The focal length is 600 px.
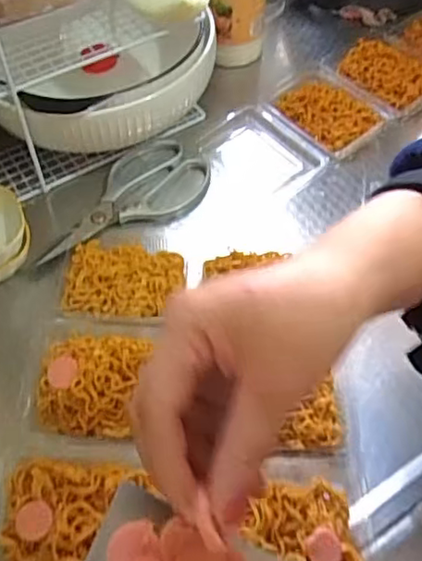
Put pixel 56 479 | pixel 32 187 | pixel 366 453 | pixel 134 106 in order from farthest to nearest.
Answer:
pixel 32 187, pixel 134 106, pixel 366 453, pixel 56 479

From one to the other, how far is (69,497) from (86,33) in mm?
392

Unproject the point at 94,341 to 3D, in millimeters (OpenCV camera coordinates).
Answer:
(-88, 44, 457)

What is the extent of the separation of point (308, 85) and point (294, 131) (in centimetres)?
6.8

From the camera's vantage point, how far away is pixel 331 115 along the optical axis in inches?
23.62

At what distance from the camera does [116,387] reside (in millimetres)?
442

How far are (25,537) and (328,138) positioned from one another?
1.387 feet

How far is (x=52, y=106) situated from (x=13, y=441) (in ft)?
1.227

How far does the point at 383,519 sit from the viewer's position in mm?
427

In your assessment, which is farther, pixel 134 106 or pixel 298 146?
pixel 298 146

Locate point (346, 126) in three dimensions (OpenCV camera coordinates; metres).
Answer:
(0.132, -0.154, 0.594)

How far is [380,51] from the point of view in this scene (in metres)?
0.649

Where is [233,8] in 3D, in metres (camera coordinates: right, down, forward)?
(0.025, -0.289, 0.610)

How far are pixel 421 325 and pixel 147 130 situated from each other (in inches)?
13.02

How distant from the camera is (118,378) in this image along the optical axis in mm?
448

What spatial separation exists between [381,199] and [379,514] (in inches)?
9.17

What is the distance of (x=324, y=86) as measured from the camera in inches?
24.48

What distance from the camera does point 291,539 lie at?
1.298ft

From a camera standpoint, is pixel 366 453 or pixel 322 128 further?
pixel 322 128

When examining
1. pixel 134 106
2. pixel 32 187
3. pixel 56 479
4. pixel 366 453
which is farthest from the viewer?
pixel 32 187

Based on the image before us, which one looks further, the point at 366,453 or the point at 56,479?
the point at 366,453

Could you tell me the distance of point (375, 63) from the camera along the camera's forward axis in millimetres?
642

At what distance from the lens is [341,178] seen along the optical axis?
581 mm
